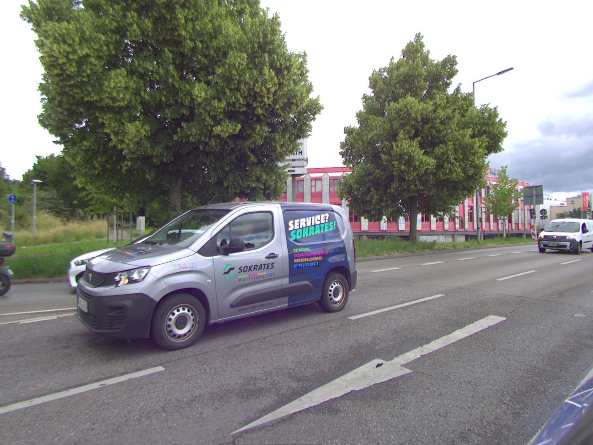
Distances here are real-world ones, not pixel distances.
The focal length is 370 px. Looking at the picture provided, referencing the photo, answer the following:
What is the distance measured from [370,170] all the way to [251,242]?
16671 millimetres

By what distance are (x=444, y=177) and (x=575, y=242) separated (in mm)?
6891

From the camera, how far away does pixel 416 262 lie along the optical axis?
44.0 ft

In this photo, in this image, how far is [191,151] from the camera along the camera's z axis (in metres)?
12.8

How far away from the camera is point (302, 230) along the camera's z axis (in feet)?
18.7

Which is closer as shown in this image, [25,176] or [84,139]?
[84,139]

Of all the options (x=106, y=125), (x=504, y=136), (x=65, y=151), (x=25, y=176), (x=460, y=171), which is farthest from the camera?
(x=25, y=176)

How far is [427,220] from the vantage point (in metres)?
42.8

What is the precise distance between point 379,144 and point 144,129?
15.2 m

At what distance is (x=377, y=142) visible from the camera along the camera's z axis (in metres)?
22.8

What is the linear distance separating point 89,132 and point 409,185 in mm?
15155

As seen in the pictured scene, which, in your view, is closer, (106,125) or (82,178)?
(106,125)

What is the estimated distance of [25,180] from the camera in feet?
168

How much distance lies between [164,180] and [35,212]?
21.8 m

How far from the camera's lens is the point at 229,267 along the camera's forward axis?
15.6 ft

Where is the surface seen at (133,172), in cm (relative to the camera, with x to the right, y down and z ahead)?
(-622, -184, 1375)

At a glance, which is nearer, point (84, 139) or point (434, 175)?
point (84, 139)

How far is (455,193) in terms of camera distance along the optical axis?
22.8 m

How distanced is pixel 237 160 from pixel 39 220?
70.9 ft

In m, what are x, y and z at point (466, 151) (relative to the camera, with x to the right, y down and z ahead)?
(8.88, -3.61, 19.66)

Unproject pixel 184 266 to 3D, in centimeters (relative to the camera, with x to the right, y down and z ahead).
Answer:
(-134, 51, 433)

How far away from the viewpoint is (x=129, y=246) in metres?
4.81

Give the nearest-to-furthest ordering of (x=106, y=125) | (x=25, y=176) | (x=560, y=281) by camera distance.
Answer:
(x=560, y=281)
(x=106, y=125)
(x=25, y=176)
